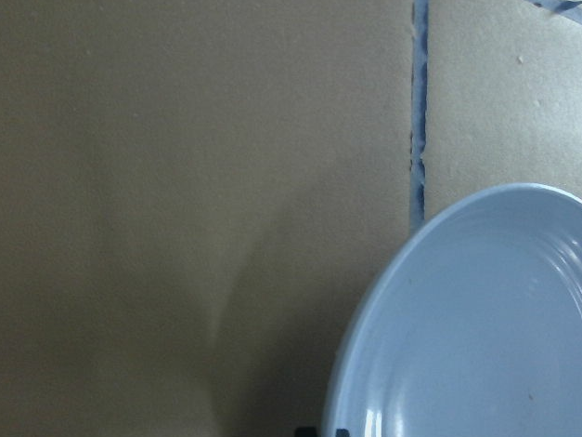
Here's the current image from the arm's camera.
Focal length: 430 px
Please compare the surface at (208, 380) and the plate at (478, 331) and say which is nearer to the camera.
surface at (208, 380)
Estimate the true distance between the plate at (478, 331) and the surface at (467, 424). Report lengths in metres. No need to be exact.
0.04
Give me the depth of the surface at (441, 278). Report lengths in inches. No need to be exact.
8
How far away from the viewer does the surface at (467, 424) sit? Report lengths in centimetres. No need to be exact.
20
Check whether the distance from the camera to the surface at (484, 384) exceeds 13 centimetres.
yes
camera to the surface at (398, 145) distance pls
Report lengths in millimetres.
205
